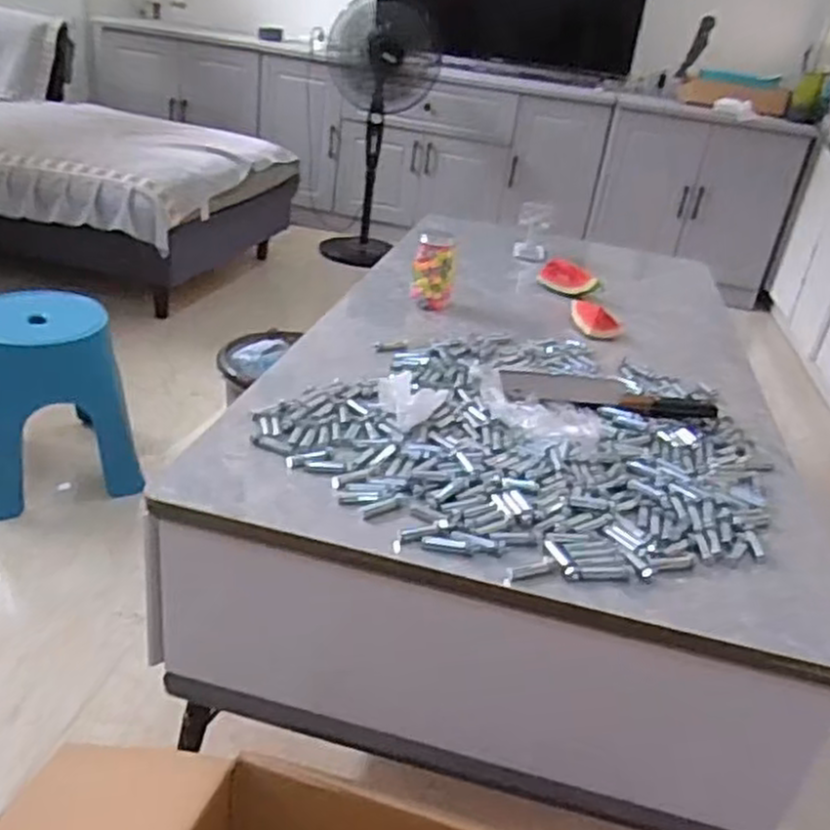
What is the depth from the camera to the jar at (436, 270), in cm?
134.7
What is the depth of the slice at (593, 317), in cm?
134.0
